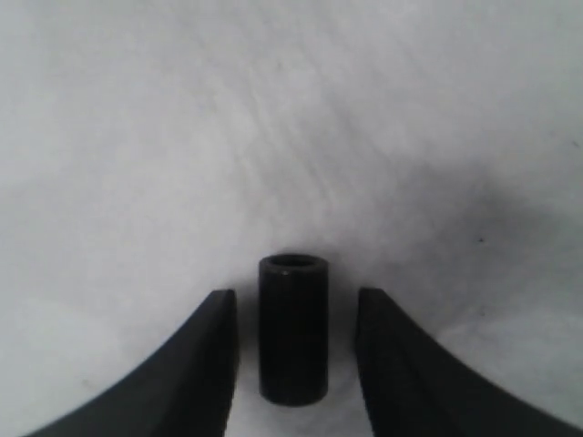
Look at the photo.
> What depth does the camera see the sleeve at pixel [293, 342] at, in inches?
4.3 inches.
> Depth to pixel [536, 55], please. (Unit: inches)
4.6 inches.
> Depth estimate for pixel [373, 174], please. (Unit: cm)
12.1 centimetres.
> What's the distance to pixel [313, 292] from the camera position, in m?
0.110 metres.
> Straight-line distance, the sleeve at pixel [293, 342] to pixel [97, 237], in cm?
6.2 centimetres.
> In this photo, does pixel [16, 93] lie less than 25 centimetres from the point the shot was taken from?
Yes.
